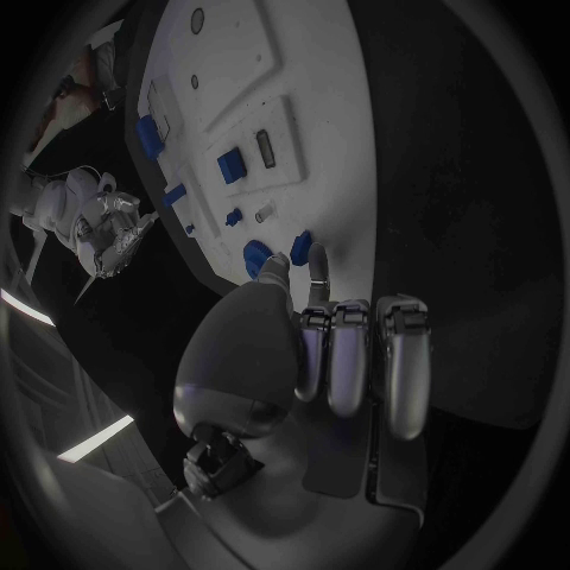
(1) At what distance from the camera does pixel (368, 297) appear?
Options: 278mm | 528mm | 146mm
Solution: 146mm
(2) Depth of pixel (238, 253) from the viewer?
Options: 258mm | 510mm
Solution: 258mm
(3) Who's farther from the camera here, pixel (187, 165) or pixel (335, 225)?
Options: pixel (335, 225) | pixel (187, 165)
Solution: pixel (187, 165)
